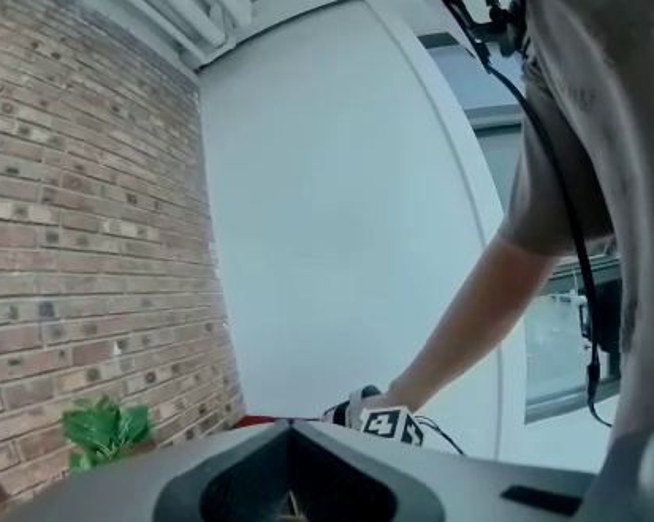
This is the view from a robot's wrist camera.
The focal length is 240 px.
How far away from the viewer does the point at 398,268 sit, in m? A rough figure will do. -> 0.86 meters
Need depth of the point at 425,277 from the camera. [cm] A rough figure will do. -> 83 centimeters
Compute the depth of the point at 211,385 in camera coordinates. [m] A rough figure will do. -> 0.78 meters
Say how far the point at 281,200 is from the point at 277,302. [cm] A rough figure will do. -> 43 centimeters
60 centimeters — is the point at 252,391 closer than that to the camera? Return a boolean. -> false
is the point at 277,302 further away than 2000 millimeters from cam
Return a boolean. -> false
